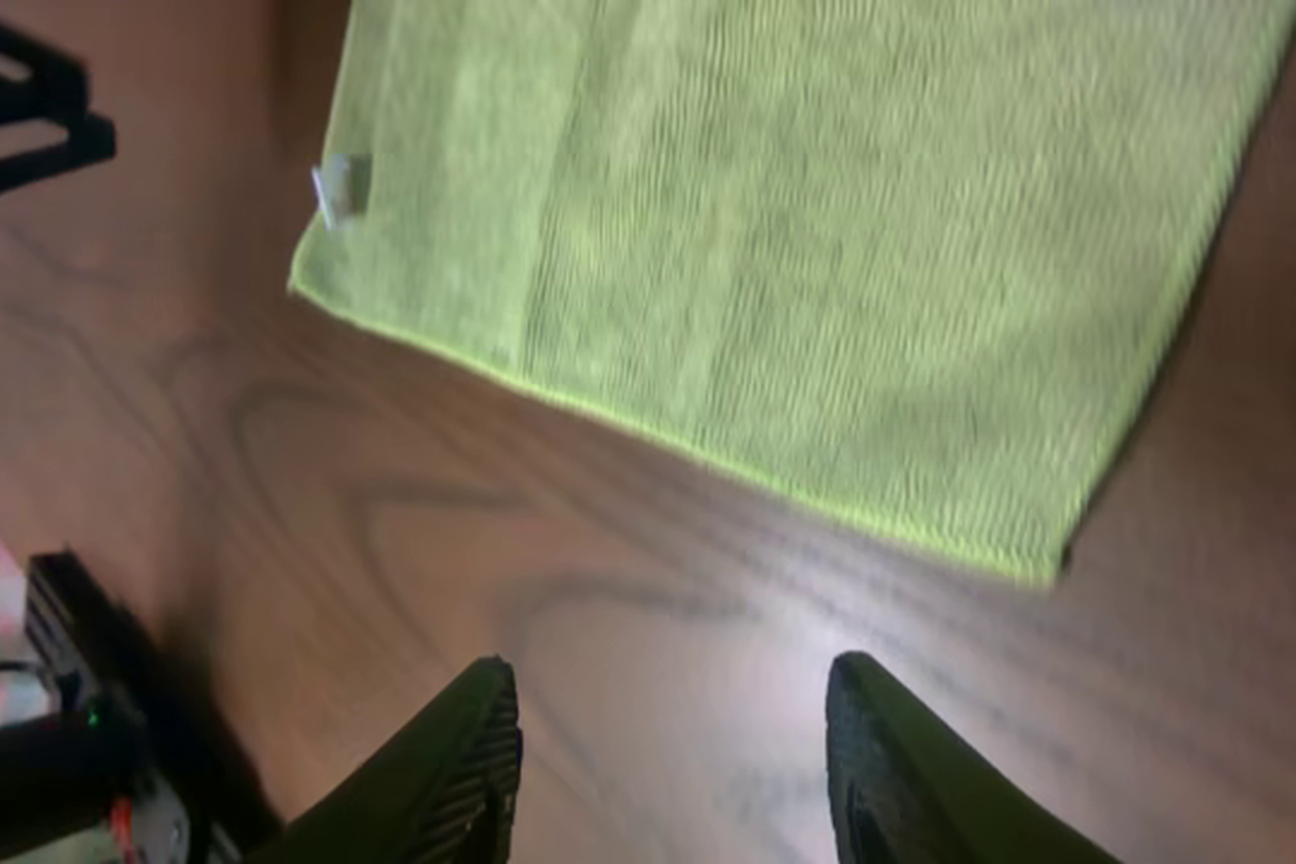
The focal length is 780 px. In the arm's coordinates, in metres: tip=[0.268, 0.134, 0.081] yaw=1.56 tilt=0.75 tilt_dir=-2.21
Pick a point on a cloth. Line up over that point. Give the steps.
Cloth: at (805, 229)
Going straight down, the gripper lands at: (926, 585)
Offset right in the picture ≈ -0.030 m
Offset up in the picture ≈ 0.082 m
Picture right, in the arm's axes = (cos(yaw), sin(yaw)) = (cos(1.56), sin(1.56)) = (0.011, 1.000)
Picture up, in the arm's axes = (-sin(yaw), cos(yaw)) = (-1.000, 0.011)
Move = offset right × picture right + offset up × picture up = -0.030 × (0.011, 1.000) + 0.082 × (-1.000, 0.011) = (-0.082, -0.029) m
Target = tip + move = (0.268, 0.134) + (-0.082, -0.029) = (0.186, 0.105) m
Distance to move = √((-0.082)² + (-0.029)²) = 0.087 m
Lined up before the move (within 0.02 m)? 0.087 ≥ 0.02, so no
